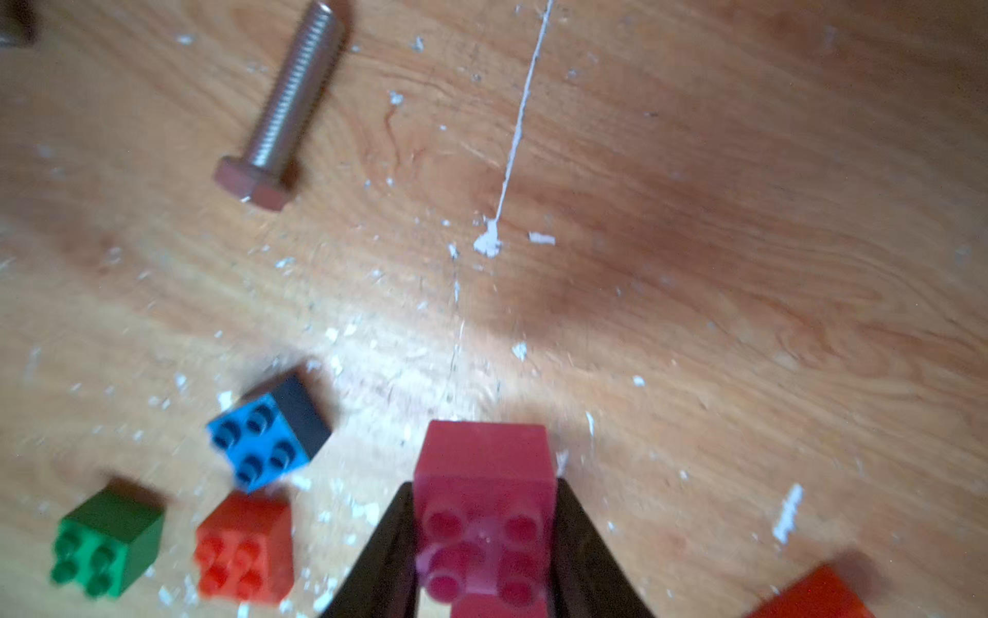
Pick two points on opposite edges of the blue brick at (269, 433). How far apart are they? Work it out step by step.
Real size: about 3.0 cm
Edge pixels: (251, 401), (290, 470)
Apparent size = sqrt((290 - 251)^2 + (470 - 401)^2) = 79 px
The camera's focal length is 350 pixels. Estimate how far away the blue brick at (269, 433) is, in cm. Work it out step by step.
Distance = focal length * real size / apparent size = 350 * 3.0 / 79 = 13.3 cm
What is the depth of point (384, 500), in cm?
16.5
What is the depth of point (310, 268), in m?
0.142
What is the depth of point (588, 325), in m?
0.141
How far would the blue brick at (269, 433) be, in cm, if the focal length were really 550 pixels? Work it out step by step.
Distance = focal length * real size / apparent size = 550 * 3.0 / 79 = 20.9 cm
